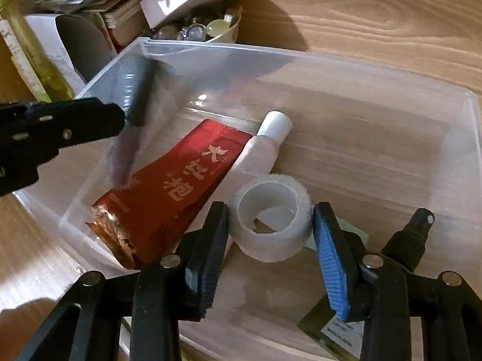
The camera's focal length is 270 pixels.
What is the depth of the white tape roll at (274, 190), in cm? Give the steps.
Real size ≈ 4.0 cm
Edge pixels: (270, 174), (270, 262)
Size in the image = 262 − 174 = 88 px
Depth = focal length × real size ÷ size in the image = 270 × 4.0 ÷ 88 = 12.3 cm
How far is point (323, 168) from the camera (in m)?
0.194
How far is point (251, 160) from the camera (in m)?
0.182
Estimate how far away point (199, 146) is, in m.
0.207
